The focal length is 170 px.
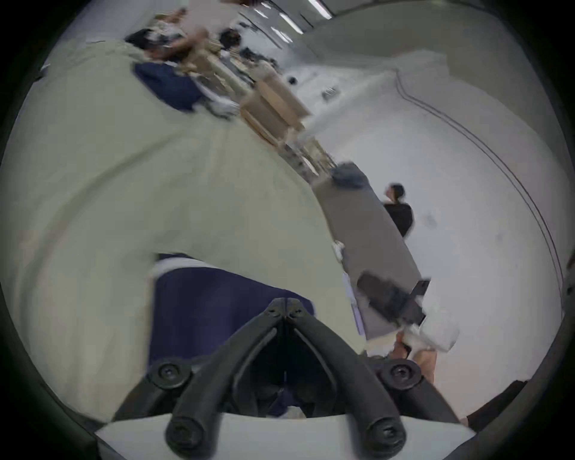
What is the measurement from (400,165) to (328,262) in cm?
248.4

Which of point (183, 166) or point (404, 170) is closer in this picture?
point (183, 166)

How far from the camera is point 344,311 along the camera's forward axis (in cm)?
66.4

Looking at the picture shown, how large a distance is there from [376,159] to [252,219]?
2945 millimetres

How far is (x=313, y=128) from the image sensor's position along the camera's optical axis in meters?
3.30

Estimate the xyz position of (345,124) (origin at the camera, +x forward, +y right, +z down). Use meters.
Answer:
(3.242, 1.311, -2.400)

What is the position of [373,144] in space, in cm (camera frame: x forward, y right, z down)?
(270.5, 163.0, -162.8)

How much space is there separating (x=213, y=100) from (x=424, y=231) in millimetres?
2437

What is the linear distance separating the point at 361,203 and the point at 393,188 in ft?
3.82

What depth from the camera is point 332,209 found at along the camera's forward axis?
1.14 m

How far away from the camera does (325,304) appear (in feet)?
1.80

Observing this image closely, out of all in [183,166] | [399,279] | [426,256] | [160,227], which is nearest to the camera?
[160,227]

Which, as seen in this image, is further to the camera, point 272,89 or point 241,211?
point 272,89

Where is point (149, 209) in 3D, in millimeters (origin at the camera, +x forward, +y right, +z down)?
(211, -220, -34)

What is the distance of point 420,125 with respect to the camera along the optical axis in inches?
84.42

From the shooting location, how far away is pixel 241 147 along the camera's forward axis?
0.62m

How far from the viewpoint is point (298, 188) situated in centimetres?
97.2

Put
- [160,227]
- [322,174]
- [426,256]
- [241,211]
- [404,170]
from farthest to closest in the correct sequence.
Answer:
[322,174]
[404,170]
[426,256]
[241,211]
[160,227]

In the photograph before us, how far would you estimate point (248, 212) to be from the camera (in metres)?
0.44

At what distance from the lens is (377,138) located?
2699 millimetres

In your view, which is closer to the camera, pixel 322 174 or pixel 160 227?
pixel 160 227

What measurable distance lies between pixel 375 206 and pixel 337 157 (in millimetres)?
2637

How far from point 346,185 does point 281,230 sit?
75.8cm
